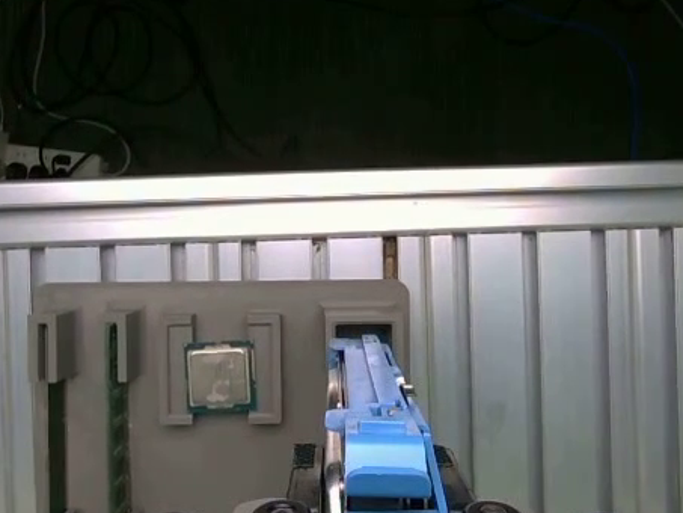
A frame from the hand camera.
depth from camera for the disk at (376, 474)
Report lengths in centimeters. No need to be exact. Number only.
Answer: 12
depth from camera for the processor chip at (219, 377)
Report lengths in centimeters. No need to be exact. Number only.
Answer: 32
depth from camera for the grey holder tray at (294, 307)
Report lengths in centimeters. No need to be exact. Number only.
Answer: 33
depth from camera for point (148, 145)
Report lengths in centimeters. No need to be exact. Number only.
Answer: 115
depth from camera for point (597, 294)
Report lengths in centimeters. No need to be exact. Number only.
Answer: 34
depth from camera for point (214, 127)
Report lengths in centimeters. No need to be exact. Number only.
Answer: 115
